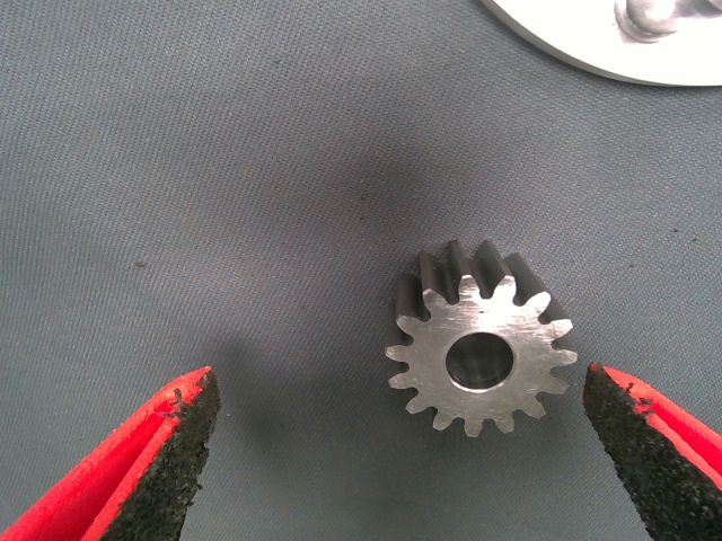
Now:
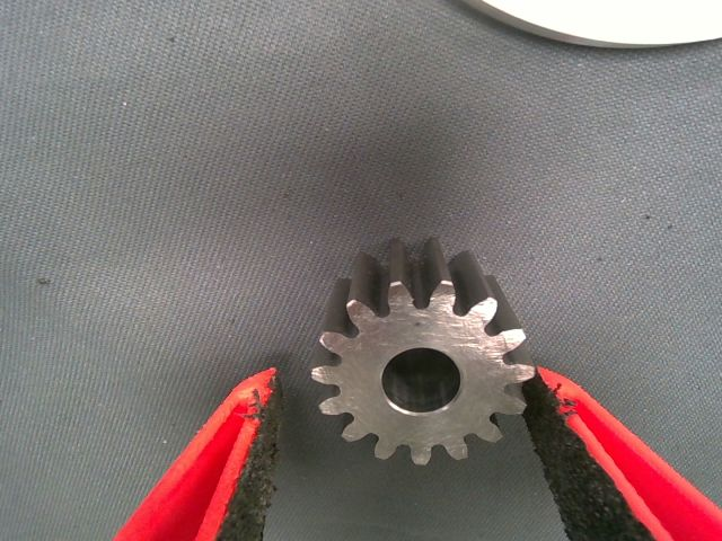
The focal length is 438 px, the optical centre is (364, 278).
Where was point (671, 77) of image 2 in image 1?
[702, 111]
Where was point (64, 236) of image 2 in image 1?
[162, 225]
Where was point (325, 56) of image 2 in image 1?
[407, 82]
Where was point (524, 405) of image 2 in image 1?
[566, 387]
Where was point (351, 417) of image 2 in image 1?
[415, 391]
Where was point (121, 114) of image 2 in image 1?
[225, 122]
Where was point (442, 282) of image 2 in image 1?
[505, 277]
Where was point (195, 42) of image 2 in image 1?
[297, 65]
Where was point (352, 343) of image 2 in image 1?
[424, 326]
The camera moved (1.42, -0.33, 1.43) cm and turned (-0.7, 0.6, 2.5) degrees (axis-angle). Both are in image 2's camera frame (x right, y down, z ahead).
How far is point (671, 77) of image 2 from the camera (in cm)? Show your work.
Same point in image 1: (702, 111)
Lens distortion: small
With the camera's turn undone = (702, 111) rotated by (0.7, -0.6, -2.5) degrees = (689, 92)
Parallax in x = 689 - 671 = 18 px
Pixels from centre = 689 - 364 = 325 px
Depth = (focal length * move right - pixels from centre * move ahead) / parallax = (438 * 1.42 - 325 * 1.43) / 18 = (621.96 - 464.75) / 18 = 157.21 / 18 = 8.7 cm
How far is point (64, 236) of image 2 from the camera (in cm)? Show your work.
Same point in image 1: (162, 225)
Lens distortion: small
With the camera's turn undone = (162, 225) rotated by (0.7, -0.6, -2.5) degrees = (154, 228)
Parallax in x = 154 - 64 = 90 px
Pixels from centre = 154 - 364 = -210 px
Depth = (focal length * move right - pixels from centre * move ahead) / parallax = (438 * 1.42 - (-210) * 1.43) / 90 = (621.96 - (-300.3)) / 90 = 922.26 / 90 = 10.2 cm
